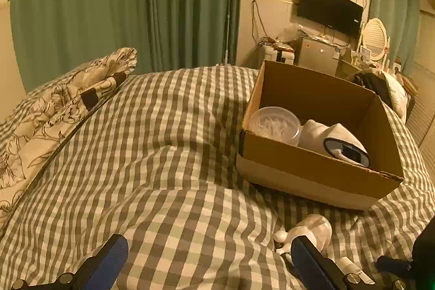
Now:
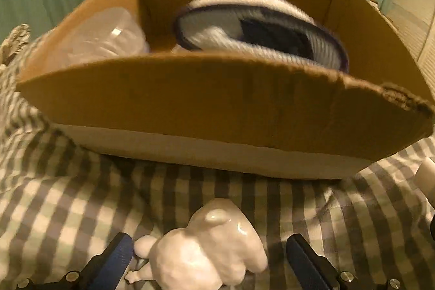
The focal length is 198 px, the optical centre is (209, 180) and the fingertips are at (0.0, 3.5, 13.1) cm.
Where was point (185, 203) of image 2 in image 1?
[295, 215]
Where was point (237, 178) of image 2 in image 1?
[316, 206]
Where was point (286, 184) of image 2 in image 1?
[337, 211]
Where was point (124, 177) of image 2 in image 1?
[263, 198]
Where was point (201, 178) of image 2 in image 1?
[300, 205]
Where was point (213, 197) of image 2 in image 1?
[308, 214]
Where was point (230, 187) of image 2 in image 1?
[313, 210]
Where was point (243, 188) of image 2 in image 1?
[319, 211]
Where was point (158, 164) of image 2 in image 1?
[279, 194]
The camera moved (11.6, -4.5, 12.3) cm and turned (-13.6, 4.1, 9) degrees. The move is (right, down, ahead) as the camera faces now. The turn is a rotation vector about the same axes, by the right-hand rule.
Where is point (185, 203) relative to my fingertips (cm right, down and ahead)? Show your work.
Same point in image 1: (295, 215)
Lens distortion: too large to triangulate
Estimated depth: about 13.6 cm
Right of the camera = (x - centre x) * depth / focal length = (185 - 209) * 13.6 / 198 = -1.6 cm
Down from the camera = (y - centre y) * depth / focal length = (203 - 180) * 13.6 / 198 = 1.6 cm
From the fingertips = (right, down, depth) - fingertips = (-1.6, 1.6, 13.6) - (0.0, 3.5, 13.1) = (-1.6, -1.9, 0.5) cm
Between the fingers? maybe
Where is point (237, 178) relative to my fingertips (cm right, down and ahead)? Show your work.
Same point in image 1: (316, 206)
Lens distortion: too large to triangulate
Estimated depth: about 14.2 cm
Right of the camera = (x - centre x) * depth / focal length = (237 - 209) * 14.2 / 198 = 2.0 cm
Down from the camera = (y - centre y) * depth / focal length = (178 - 180) * 14.2 / 198 = -0.1 cm
From the fingertips = (right, down, depth) - fingertips = (2.0, -0.1, 14.2) - (0.0, 3.5, 13.1) = (2.0, -3.6, 1.1) cm
Between the fingers? no
